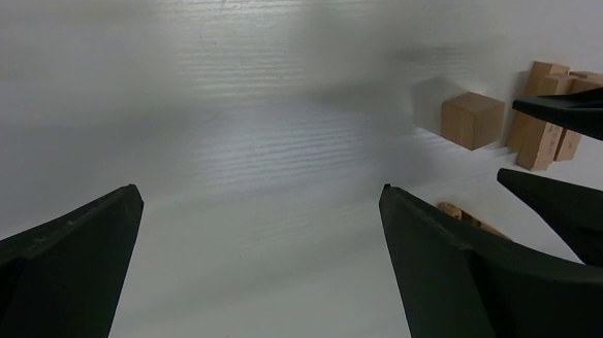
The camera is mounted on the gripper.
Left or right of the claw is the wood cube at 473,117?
right
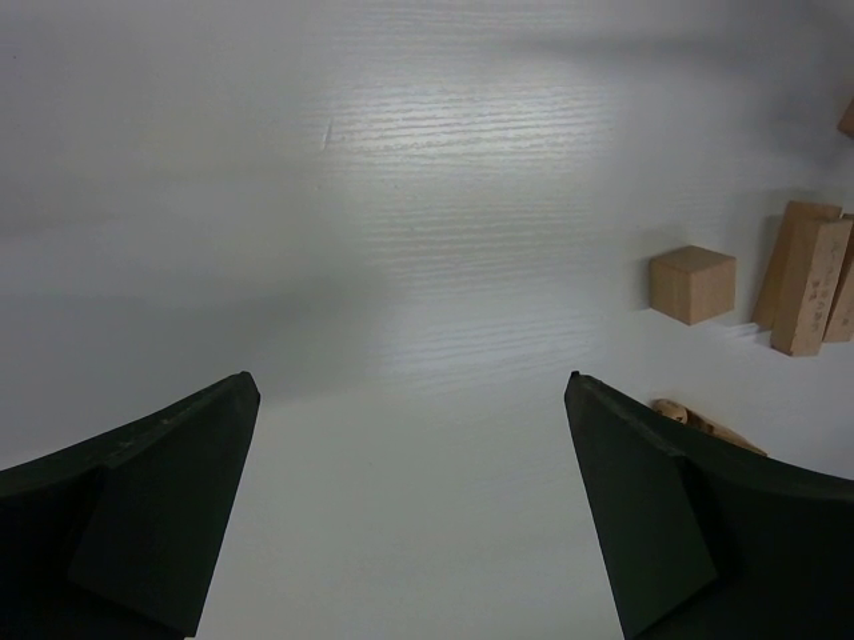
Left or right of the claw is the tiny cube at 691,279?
right
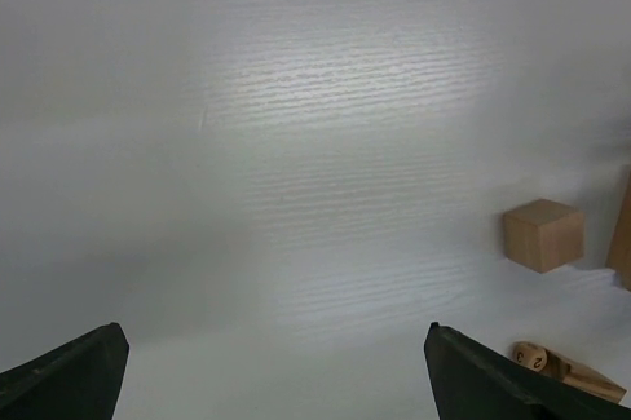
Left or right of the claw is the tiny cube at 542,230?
right
